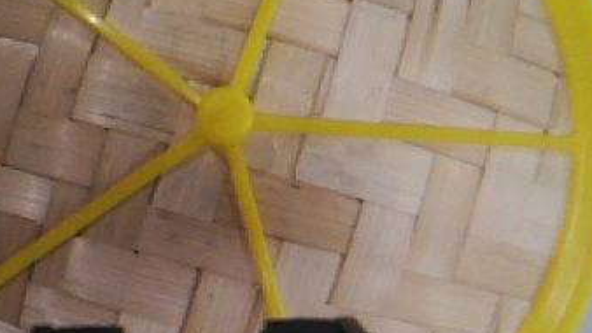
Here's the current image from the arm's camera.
depth at the yellow hub at column 225, row 116 ... 21.9 cm
width of the yellow hub at column 225, row 116 in scene ... 1.4 cm
